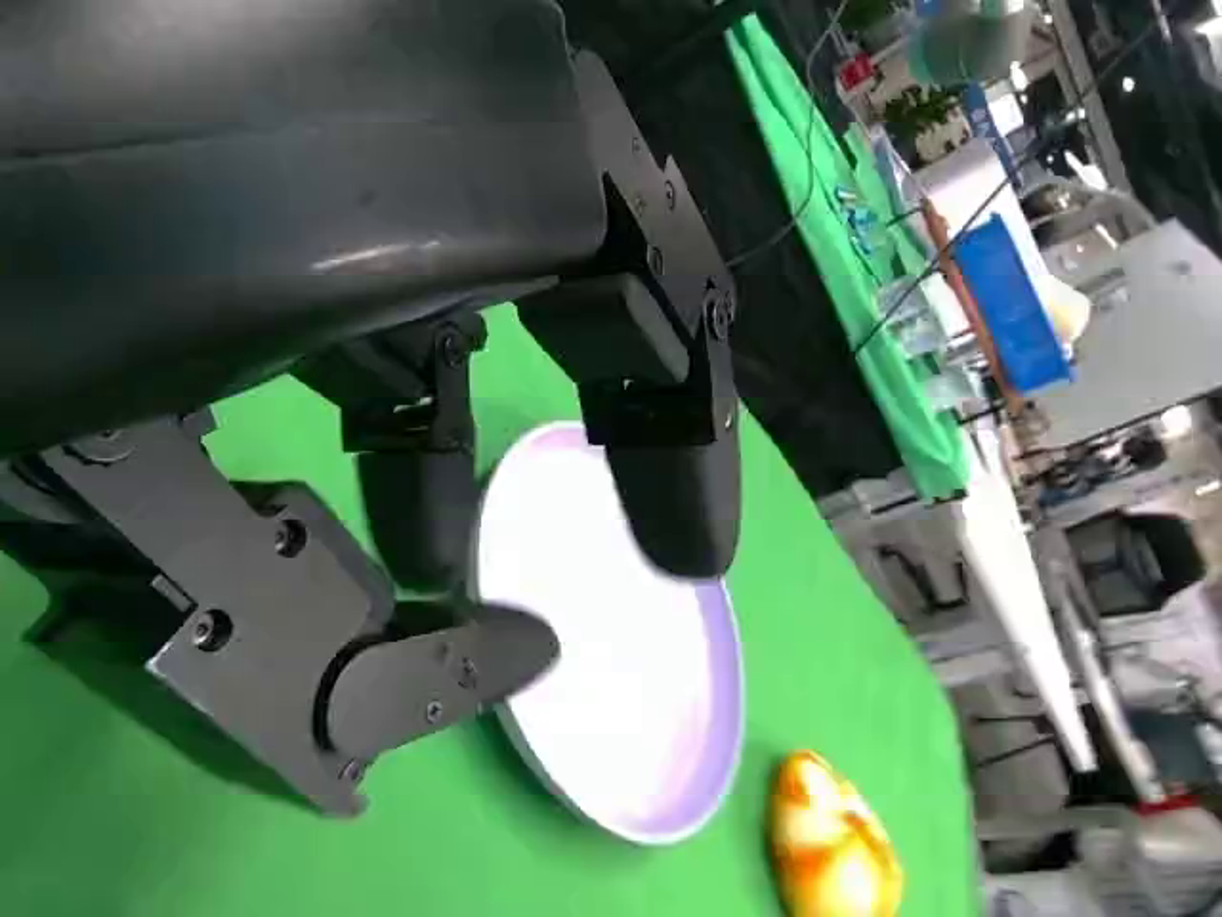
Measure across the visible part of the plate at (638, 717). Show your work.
Physical size ≈ 19.7 cm
Edge pixels: (574, 420), (648, 846)
Size in the image = √((648 − 574)² + (846 − 420)²) = 432 px
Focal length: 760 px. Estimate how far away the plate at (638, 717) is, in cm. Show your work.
Distance = focal length × physical size / size in the image = 760 × 19.7 / 432 = 34.7 cm
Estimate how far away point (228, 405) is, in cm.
25.1
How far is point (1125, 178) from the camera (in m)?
5.110
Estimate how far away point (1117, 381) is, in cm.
127.9
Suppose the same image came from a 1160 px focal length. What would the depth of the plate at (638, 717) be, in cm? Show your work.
Distance = focal length × physical size / size in the image = 1160 × 19.7 / 432 = 52.9 cm
